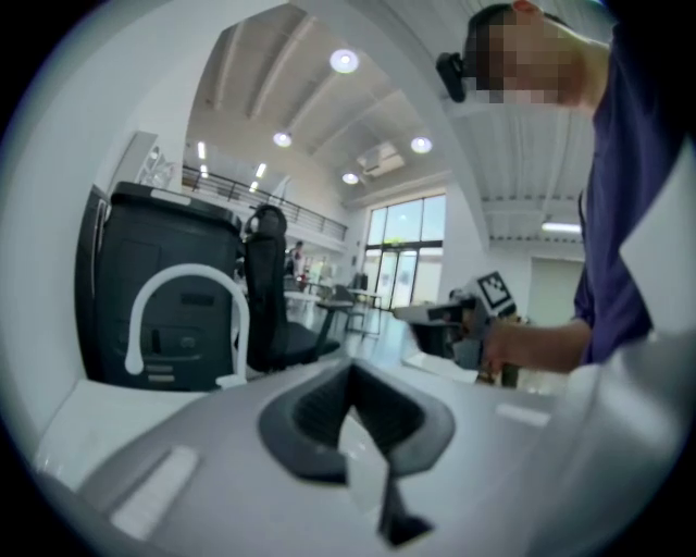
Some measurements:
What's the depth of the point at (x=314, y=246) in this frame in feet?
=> 20.8
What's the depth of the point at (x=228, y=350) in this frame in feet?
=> 1.9
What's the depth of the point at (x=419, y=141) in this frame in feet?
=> 10.9
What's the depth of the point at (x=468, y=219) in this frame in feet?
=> 12.3
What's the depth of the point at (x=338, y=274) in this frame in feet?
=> 21.9
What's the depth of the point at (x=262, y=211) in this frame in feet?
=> 2.4
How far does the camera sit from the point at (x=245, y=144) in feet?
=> 12.1
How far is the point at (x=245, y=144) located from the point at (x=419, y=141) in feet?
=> 16.7
